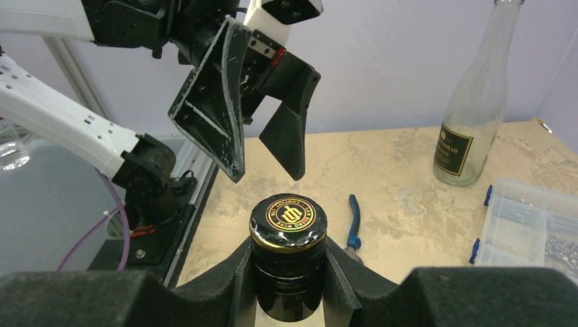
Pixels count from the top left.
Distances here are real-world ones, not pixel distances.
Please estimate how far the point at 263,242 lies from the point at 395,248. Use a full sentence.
The segment joining the point at 263,242 and the point at 395,248 has a length of 389 millimetres.

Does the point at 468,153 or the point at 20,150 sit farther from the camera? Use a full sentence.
Of the point at 468,153 and the point at 20,150, the more remote from the camera is the point at 20,150.

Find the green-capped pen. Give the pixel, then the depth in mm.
I can't answer that: there isn't a green-capped pen in the photo.

